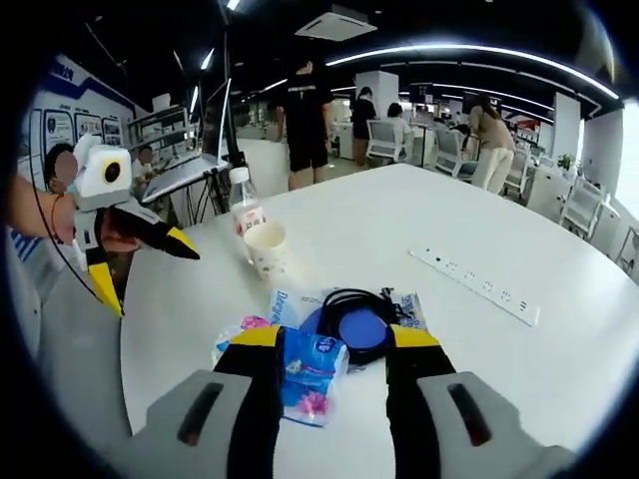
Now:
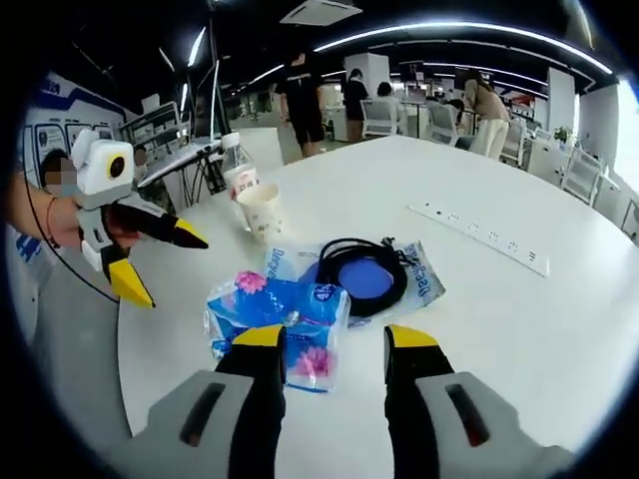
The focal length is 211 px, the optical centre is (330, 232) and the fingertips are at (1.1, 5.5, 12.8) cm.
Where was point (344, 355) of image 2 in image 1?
[342, 400]
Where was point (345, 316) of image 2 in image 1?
[344, 366]
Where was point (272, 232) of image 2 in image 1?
[276, 272]
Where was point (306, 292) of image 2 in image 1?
[308, 343]
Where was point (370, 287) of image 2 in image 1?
[367, 337]
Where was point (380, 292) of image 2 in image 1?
[376, 342]
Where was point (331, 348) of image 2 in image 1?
[330, 396]
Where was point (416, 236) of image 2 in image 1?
[414, 286]
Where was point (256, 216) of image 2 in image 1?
[261, 258]
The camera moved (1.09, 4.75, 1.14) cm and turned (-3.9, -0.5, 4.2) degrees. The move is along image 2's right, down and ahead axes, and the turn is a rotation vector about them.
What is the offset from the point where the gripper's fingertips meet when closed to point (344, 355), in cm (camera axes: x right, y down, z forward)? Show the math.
In image 1: (342, 400)
Lens distortion: too large to triangulate
Depth ≈ 17.6 cm
Right of the camera ≈ 1.3 cm
Down from the camera ≈ 11.7 cm
Offset = (right, down, depth) - fingertips = (1.3, 11.7, 17.6) - (1.1, 5.5, 12.8) = (0.2, 6.2, 4.8) cm
Between the fingers? no
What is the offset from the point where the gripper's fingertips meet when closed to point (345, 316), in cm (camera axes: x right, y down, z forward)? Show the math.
In image 1: (344, 366)
Lens distortion: too large to triangulate
Depth ≈ 18.9 cm
Right of the camera ≈ 1.4 cm
Down from the camera ≈ 8.1 cm
Offset = (right, down, depth) - fingertips = (1.4, 8.1, 18.9) - (1.1, 5.5, 12.8) = (0.3, 2.6, 6.1) cm
Between the fingers? no
